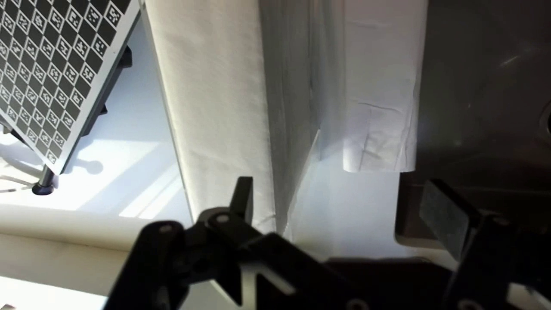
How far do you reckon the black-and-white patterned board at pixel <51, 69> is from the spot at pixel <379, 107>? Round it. About 39 centimetres.
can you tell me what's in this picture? a black gripper reaches over a white surface with pale, sheet-like material hanging or lying in the middle, a patterned marker board at the top left and a dark, shiny area on the right.
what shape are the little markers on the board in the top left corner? they're square.
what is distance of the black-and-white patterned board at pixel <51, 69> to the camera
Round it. About 37 centimetres.
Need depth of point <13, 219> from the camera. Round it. About 70 centimetres.
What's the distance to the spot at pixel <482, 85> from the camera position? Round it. About 50 centimetres.
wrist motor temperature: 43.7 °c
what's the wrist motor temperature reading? the wrist motor is at 43.7 °c.
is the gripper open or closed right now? it's open, with a wide gap between the two fingers.
